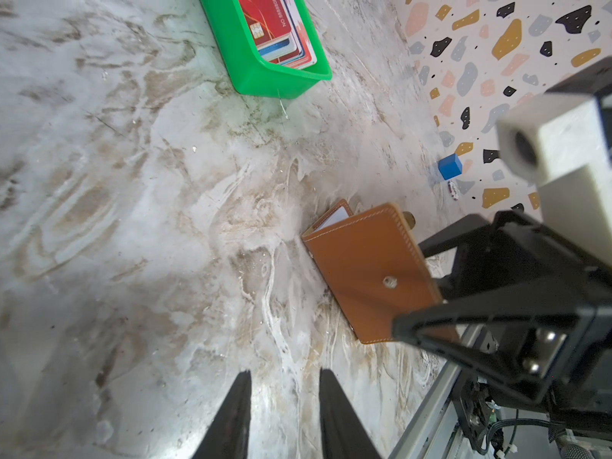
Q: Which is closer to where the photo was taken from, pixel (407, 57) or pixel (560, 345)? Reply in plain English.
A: Of pixel (407, 57) and pixel (560, 345), nearest the camera position is pixel (560, 345).
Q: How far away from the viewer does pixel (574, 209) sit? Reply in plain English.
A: Pixel (574, 209) lies at roughly 134 mm from the camera.
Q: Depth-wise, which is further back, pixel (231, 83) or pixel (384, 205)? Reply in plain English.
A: Comparing pixel (384, 205) and pixel (231, 83), the more distant object is pixel (231, 83).
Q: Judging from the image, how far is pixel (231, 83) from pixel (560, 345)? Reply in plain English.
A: The segment joining pixel (231, 83) and pixel (560, 345) has a length of 256 mm.
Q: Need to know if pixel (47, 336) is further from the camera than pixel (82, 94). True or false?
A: false
